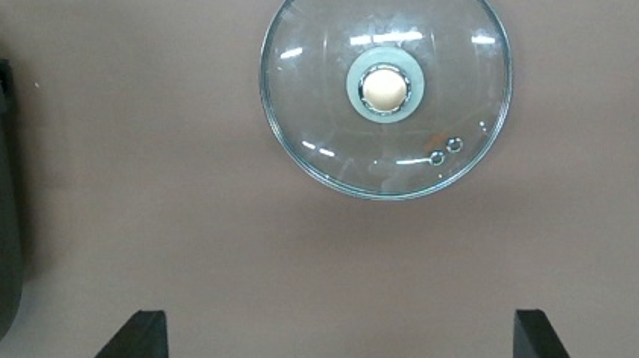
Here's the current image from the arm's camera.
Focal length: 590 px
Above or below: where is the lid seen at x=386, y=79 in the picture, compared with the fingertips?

above

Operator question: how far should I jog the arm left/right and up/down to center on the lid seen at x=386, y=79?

1.5 cm to the right; 5.1 cm up

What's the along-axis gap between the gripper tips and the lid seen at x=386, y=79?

35.3 cm

